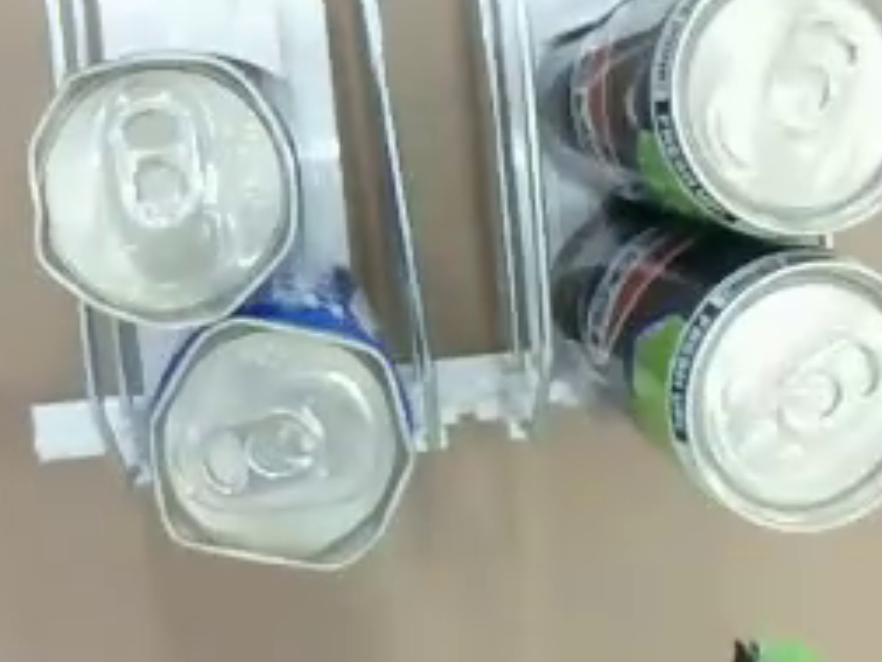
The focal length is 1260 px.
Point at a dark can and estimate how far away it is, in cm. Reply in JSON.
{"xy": [775, 362], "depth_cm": 23.6}
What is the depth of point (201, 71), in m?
0.226
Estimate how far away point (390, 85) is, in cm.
36.6
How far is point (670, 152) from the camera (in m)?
0.233
